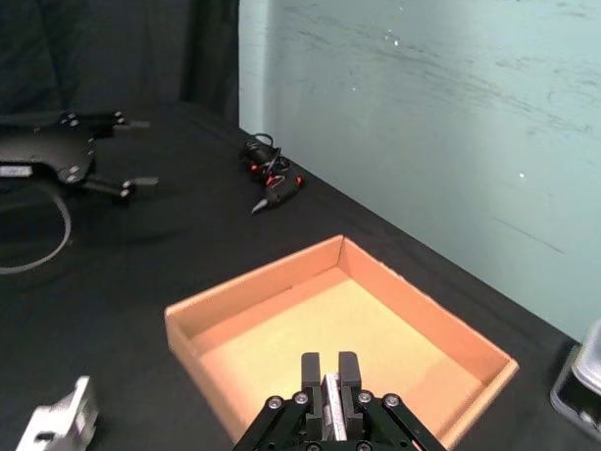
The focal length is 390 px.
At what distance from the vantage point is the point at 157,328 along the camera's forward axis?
330 millimetres

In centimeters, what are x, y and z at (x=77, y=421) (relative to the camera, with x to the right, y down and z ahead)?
(-13.2, 11.6, 22.7)

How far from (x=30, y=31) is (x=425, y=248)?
74.8 cm

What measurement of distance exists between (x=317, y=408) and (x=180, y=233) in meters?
0.344

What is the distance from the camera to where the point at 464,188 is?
0.715 meters

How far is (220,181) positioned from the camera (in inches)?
21.88

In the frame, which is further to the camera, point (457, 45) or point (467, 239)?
point (467, 239)

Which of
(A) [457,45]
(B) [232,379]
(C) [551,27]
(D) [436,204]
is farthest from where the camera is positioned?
(D) [436,204]

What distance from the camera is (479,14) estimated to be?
613 millimetres

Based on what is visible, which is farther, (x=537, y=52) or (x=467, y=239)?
(x=467, y=239)

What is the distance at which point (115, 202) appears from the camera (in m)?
0.334

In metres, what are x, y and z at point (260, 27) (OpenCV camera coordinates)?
(-0.105, -0.516, 1.002)

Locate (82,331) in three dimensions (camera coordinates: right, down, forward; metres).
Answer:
(-0.180, 0.088, 0.317)

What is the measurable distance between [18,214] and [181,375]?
0.288m

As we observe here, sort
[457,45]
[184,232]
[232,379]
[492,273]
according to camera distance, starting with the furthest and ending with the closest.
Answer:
[492,273]
[457,45]
[184,232]
[232,379]

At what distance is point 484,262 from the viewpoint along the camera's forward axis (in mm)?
728

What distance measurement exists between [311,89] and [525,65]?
0.492m

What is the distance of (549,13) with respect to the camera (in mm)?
545

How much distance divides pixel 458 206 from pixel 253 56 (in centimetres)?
66.4

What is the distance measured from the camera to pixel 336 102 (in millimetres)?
899

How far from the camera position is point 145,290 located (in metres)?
0.364

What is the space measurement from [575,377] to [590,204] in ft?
1.222
